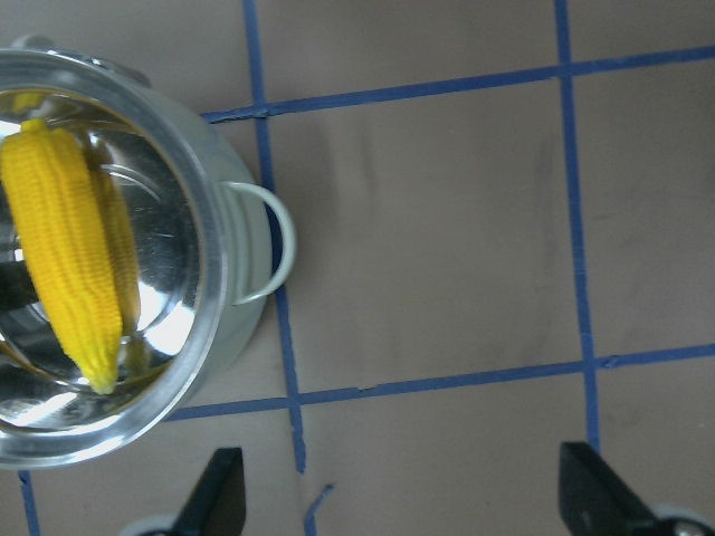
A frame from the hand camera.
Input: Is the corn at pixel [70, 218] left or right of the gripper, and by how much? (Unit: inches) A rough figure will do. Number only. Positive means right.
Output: -8
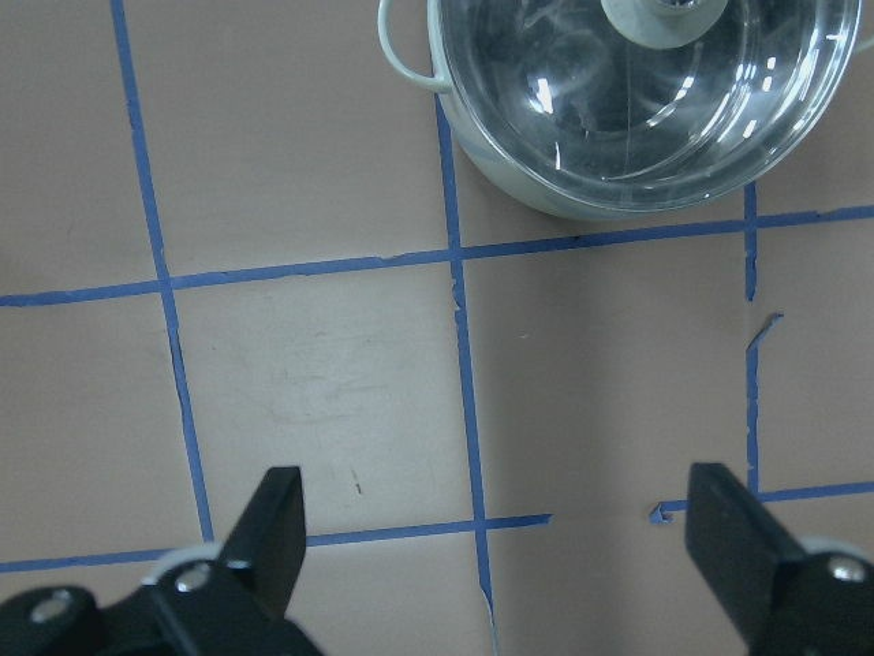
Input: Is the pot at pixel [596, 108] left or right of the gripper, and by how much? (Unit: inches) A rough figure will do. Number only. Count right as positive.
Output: 3
